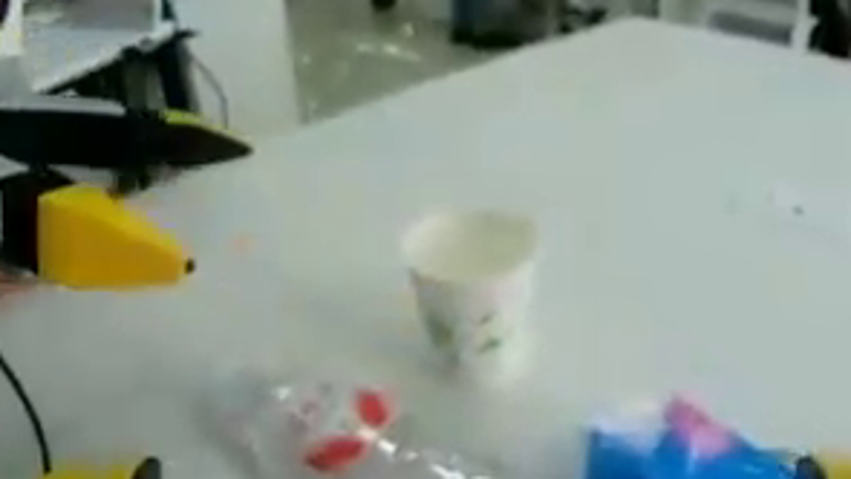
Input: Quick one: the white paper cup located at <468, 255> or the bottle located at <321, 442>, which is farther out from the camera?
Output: the white paper cup
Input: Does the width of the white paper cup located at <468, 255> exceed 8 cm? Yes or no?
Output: no
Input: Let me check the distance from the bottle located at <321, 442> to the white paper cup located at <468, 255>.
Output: 13.3 cm
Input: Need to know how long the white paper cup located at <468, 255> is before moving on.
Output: 9.2 cm
